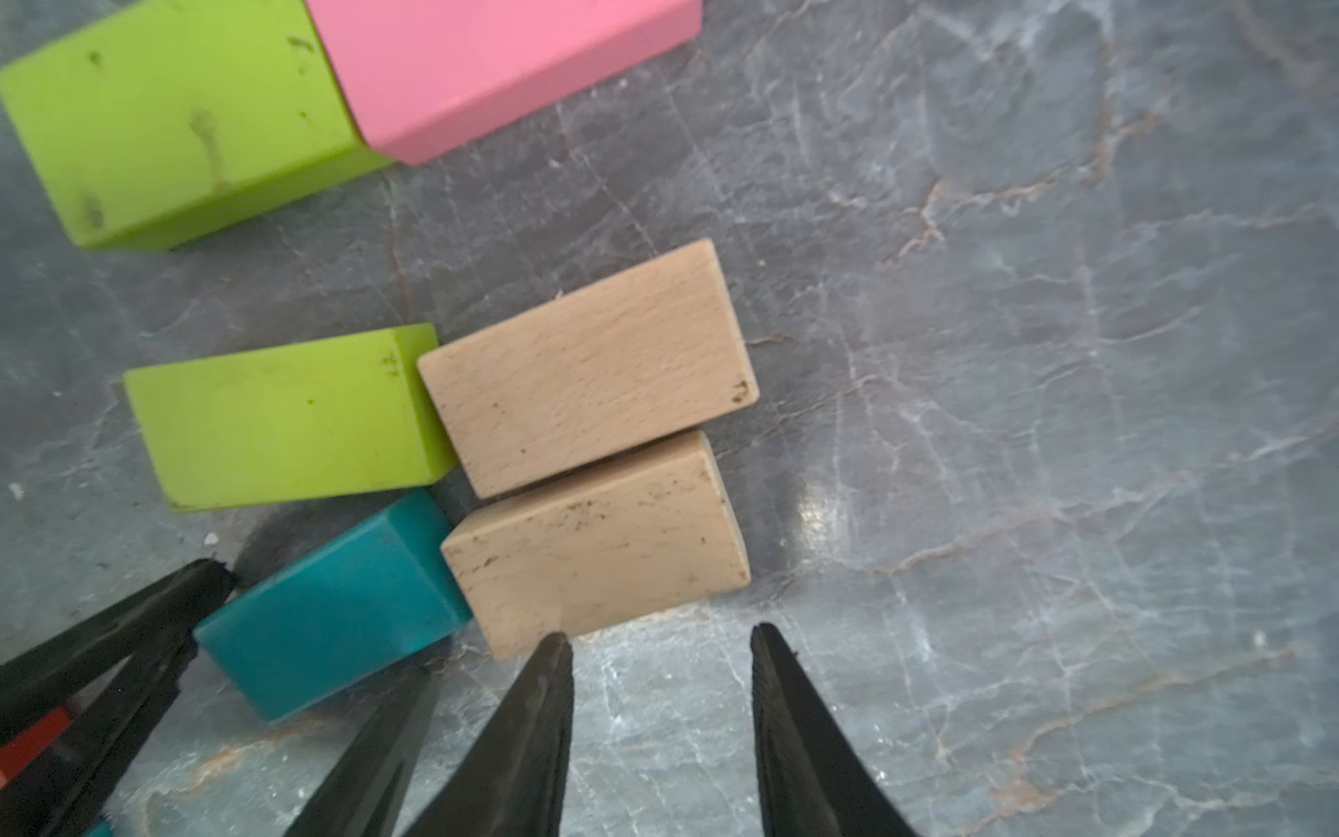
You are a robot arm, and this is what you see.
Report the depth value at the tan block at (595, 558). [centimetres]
About 9.8 cm.

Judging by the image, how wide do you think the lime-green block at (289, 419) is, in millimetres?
About 30 mm.

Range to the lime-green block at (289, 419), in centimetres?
About 9.5 cm.

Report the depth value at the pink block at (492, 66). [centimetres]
About 7.7 cm.

